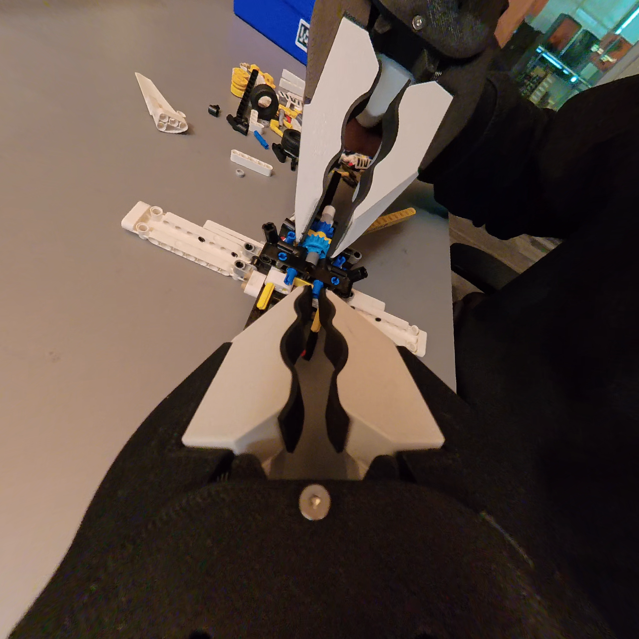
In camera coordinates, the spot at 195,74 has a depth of 30.3 centimetres.
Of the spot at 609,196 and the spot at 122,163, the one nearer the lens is the spot at 122,163.
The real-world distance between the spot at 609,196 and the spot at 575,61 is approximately 610.5 centimetres.
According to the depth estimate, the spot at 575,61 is 383.0 centimetres from the camera.
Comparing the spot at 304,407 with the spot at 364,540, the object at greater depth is the spot at 304,407.
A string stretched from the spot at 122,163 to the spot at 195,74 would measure 18.8 centimetres.
